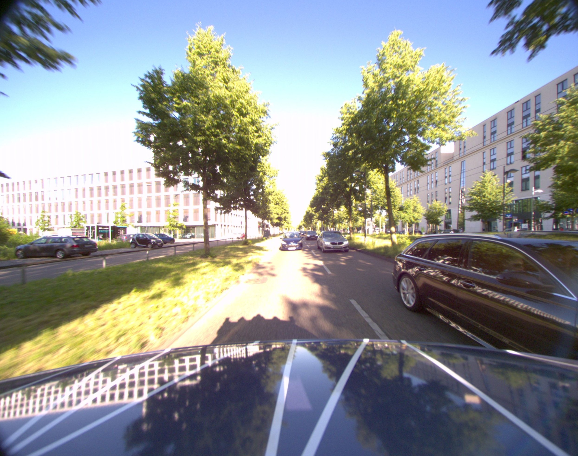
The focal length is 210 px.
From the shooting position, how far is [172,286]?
243 inches

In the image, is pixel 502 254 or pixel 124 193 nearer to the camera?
pixel 502 254

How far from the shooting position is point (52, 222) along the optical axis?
53973mm

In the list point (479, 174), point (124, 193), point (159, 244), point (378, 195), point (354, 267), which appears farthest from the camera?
point (124, 193)

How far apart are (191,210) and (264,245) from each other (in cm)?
3113

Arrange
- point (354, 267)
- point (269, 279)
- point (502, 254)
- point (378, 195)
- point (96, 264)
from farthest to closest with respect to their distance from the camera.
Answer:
1. point (378, 195)
2. point (96, 264)
3. point (354, 267)
4. point (269, 279)
5. point (502, 254)

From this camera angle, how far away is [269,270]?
369 inches

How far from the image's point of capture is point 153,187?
5020 cm

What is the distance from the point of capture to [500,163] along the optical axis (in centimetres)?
4222

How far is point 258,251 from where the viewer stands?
16.0 m

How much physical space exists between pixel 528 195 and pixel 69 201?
105 m

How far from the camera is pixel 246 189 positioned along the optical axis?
21942 mm

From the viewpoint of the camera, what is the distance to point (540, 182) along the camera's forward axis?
35.1 m

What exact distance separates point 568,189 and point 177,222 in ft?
160

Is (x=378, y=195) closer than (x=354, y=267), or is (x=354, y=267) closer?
(x=354, y=267)

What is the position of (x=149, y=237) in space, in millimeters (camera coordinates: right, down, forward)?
(-14292, 1047, 22157)

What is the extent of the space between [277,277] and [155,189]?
53711 millimetres

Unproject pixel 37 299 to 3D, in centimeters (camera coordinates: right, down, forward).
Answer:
(-584, 167, 504)

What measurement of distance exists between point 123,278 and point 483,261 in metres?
9.51

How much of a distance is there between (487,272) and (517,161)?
181 ft

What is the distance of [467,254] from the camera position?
316cm

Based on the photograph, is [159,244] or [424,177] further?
[424,177]

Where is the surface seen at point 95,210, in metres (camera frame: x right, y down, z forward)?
(-49.61, -4.26, 55.87)
